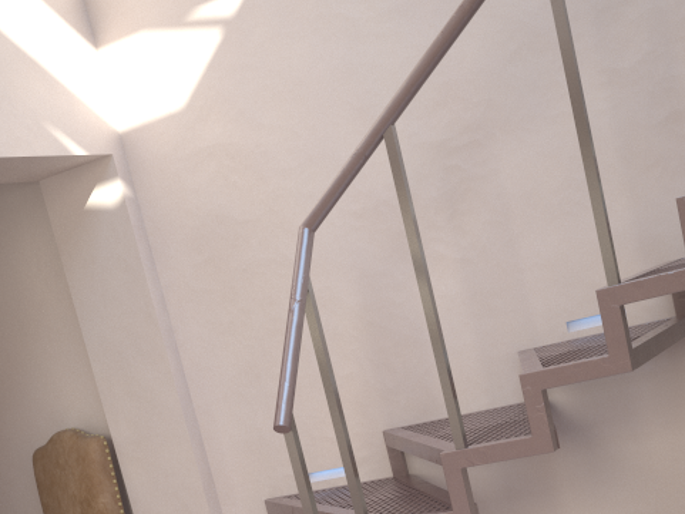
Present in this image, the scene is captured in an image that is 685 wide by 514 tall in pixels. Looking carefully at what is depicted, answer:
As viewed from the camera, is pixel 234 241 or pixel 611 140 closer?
pixel 611 140

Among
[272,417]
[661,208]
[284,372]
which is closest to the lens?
[284,372]

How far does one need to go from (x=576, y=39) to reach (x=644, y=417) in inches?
50.3

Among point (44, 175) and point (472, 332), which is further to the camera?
point (44, 175)

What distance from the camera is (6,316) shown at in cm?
574

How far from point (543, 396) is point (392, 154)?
0.82 meters

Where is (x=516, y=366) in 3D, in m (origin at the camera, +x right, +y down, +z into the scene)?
(0.63, 0.40, 4.76)

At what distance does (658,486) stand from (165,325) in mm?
2062

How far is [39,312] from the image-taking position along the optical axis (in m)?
5.66

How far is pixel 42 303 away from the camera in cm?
565

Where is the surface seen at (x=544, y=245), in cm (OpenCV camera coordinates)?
(70, -3, 469)

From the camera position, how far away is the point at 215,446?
5333 millimetres

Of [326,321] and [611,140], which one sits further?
[326,321]

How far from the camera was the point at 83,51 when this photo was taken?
17.5 feet

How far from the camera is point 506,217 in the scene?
474 cm

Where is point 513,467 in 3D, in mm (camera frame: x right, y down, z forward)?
(638, 769, 4788)

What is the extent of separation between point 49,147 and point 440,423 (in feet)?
5.79

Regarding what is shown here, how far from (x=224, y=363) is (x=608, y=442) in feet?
5.20

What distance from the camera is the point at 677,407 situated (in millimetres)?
4521

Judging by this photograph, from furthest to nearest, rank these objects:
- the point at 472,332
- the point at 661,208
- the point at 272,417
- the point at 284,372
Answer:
the point at 272,417
the point at 472,332
the point at 661,208
the point at 284,372

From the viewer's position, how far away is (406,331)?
493 centimetres

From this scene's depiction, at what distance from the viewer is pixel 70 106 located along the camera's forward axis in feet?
16.9

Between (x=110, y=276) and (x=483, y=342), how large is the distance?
158 centimetres
